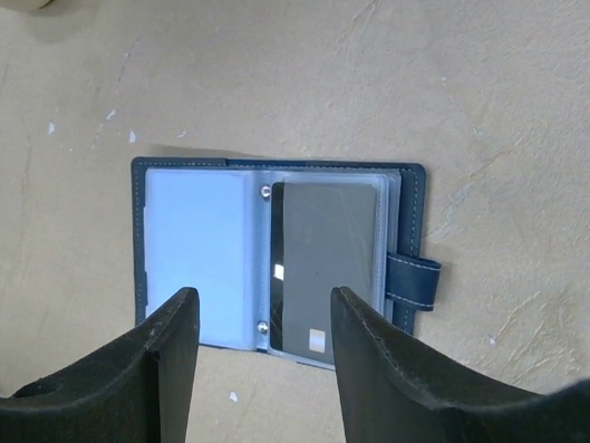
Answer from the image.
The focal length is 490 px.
The depth of point (268, 127) is 25.1 centimeters.
The navy-blue bifold card holder at (278, 256) appears at a camera distance of 23.8 centimeters.
Point (516, 318) is at a depth of 21.0 centimeters.
The distance between the lens and point (511, 220) is 20.8 centimeters.
The distance between the lens and point (451, 174) is 21.6 centimeters.
The camera sees point (504, 265) at a depth of 21.0 centimeters.
The camera sees point (439, 177) at a depth of 21.8 centimeters.
Point (510, 328) appears at a camera distance of 21.1 centimeters.
